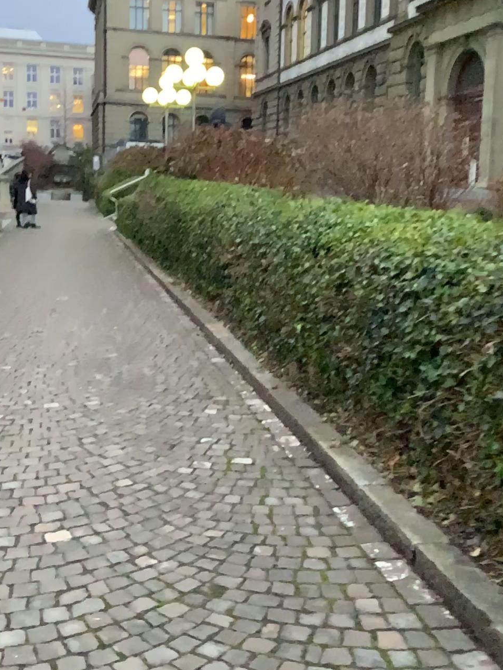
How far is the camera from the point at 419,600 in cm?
300

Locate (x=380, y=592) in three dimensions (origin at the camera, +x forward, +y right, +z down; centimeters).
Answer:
(305, 46, 92)

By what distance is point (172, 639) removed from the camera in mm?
2751

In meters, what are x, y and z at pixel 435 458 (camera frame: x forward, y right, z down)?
(3.80, 0.83, 0.56)

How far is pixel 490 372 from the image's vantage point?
3.42 m

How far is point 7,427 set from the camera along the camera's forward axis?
195 inches

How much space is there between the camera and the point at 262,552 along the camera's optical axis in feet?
11.0

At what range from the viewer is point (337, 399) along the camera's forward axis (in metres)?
4.94

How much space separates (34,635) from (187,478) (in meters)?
1.46

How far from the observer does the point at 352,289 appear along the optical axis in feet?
15.9

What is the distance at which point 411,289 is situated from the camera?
4273 mm

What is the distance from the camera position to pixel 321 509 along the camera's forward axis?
3.80 meters

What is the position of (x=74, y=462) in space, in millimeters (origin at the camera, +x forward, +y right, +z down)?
(4370, -911, 652)
